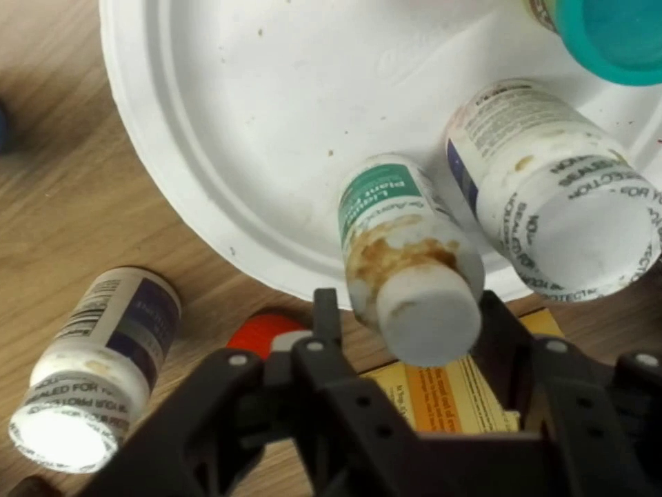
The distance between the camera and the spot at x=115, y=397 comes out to 19 centimetres.
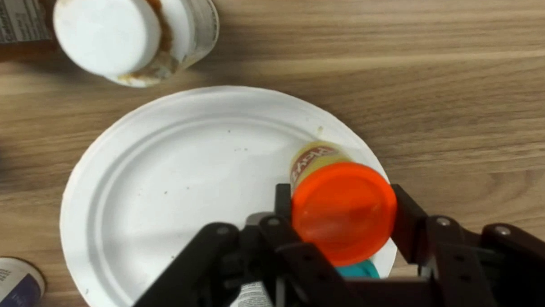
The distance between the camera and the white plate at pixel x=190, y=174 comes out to 22 centimetres.
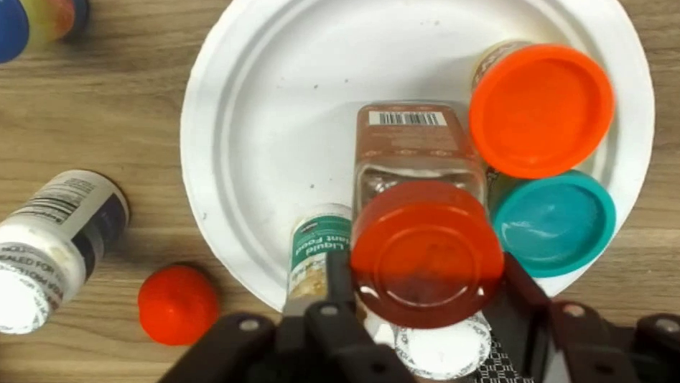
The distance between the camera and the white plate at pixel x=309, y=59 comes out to 24 centimetres.
